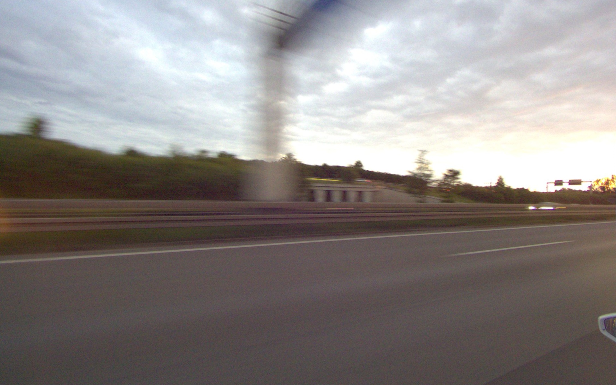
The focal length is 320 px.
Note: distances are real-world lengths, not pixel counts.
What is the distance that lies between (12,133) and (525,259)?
154 ft

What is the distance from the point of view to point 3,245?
7.43 meters

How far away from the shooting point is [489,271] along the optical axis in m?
6.54

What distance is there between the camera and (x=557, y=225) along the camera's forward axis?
18627mm

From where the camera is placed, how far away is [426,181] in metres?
53.8

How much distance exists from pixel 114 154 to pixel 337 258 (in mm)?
38746

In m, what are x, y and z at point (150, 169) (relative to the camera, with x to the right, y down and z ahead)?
(-17.75, -2.68, 35.09)

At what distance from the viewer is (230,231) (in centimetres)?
1016

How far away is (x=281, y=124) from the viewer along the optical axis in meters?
12.5

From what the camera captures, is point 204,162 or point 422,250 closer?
point 422,250

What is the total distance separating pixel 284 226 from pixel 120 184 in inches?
1201

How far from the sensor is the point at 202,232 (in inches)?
394

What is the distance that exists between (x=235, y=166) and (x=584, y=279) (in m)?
44.9

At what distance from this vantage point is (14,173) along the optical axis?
99.7 ft

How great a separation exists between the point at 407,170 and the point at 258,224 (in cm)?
4921

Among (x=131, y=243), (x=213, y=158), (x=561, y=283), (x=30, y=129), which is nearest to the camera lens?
(x=561, y=283)

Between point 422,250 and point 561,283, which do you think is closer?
point 561,283

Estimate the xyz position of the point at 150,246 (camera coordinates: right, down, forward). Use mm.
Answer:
(-4296, 1333, 8520)

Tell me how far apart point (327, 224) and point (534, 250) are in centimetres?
663

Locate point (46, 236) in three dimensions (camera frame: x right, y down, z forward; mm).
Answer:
(-7187, 1099, 8607)

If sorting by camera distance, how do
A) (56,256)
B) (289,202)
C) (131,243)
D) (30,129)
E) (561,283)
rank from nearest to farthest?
1. (561,283)
2. (56,256)
3. (131,243)
4. (289,202)
5. (30,129)

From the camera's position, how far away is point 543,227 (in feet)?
57.4
